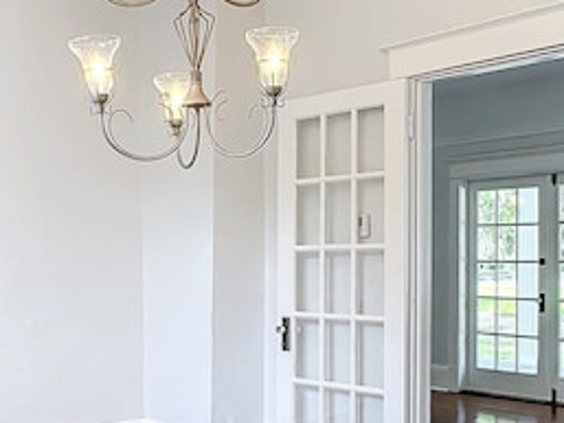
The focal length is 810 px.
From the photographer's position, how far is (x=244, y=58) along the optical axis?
5.04 metres

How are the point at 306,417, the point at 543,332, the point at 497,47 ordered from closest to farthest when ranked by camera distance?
the point at 497,47 → the point at 306,417 → the point at 543,332

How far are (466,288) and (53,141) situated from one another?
5.22m

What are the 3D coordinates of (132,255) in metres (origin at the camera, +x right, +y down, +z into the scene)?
(-0.98, 0.29, 5.21)

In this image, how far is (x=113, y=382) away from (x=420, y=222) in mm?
2198

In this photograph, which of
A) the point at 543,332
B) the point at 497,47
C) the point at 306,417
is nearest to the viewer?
the point at 497,47

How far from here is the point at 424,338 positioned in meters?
4.25

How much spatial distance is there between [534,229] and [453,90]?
5.50 ft

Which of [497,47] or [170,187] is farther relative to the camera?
[170,187]

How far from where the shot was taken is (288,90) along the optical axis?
489 centimetres

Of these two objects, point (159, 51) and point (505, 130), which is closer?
point (159, 51)

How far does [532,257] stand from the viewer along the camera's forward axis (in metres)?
8.20

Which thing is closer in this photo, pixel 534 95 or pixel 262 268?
pixel 262 268

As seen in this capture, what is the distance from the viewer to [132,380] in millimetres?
5147

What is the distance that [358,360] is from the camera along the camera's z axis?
4.41 meters

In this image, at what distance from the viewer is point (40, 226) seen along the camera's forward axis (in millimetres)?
4742

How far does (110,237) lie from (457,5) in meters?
2.46

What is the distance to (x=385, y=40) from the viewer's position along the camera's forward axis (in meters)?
4.40

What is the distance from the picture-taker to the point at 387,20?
14.4 feet

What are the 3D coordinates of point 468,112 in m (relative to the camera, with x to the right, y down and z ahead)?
(1.91, -1.01, 8.78)

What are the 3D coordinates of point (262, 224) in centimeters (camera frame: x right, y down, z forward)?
(-13, 9, 505)

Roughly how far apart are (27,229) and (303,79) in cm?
184

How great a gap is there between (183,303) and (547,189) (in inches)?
179
